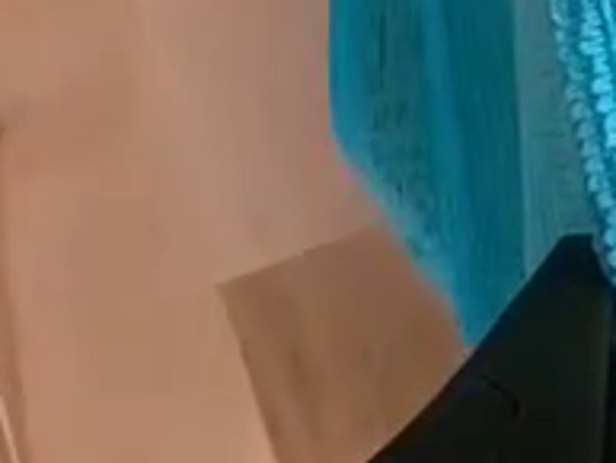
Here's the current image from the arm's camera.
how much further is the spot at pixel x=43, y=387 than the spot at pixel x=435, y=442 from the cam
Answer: approximately 125 millimeters
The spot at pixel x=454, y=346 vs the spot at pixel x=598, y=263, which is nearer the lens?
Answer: the spot at pixel x=598, y=263
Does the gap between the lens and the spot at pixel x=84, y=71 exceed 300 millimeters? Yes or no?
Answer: no
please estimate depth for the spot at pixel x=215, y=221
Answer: approximately 178 millimeters
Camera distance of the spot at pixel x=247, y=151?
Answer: approximately 176 millimeters
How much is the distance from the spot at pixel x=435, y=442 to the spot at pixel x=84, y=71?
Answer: approximately 137 millimeters
